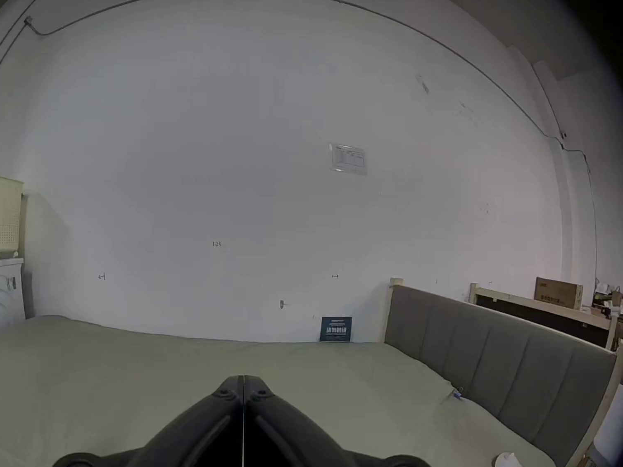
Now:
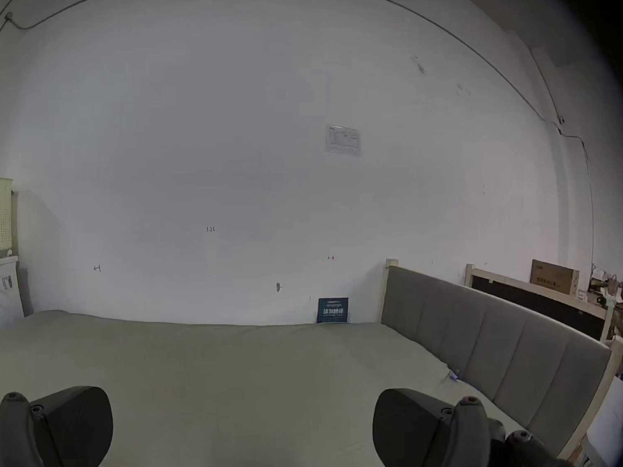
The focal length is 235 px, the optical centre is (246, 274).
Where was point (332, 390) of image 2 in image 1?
[334, 407]
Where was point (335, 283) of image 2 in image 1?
[338, 302]
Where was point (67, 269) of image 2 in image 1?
[71, 275]
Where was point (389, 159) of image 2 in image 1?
[394, 178]
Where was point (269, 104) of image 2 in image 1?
[278, 122]
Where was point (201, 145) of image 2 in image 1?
[211, 160]
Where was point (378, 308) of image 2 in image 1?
[381, 328]
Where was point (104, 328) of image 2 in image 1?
[105, 336]
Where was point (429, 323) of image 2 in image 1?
[433, 341]
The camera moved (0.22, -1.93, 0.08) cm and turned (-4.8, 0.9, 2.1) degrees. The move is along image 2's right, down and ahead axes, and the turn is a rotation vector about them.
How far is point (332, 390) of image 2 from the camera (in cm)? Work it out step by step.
Match in image 1: (334, 407)
Lens distortion: too large to triangulate
Estimated depth ≈ 61.0 cm
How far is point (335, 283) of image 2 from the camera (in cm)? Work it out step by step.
Match in image 1: (338, 302)
Lens distortion: small
With the camera's turn undone = (338, 302) rotated by (4.8, -0.9, -2.1) degrees = (334, 279)
Parallax in y = 279 − 283 = -4 px, too small to triangulate
Estimated depth ≈ 117.1 cm
